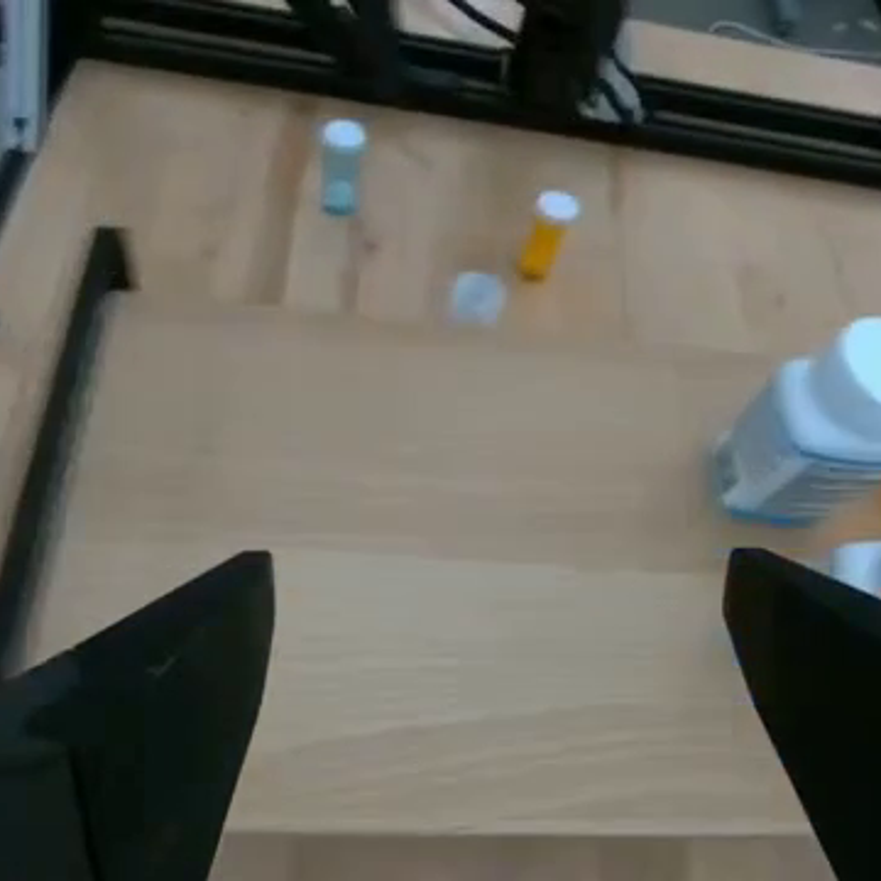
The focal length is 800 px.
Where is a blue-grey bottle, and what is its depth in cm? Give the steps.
Position in the image: (341, 167)
Opposite edges: (342, 118), (342, 214)
Apparent span = 214 - 118 = 96 px
Actual span: about 6.4 cm
Depth = focal length * actual span / apparent span = 800 * 6.4 / 96 = 53.3 cm
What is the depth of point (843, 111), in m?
0.690
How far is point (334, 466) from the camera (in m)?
0.288
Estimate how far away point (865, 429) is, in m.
0.250
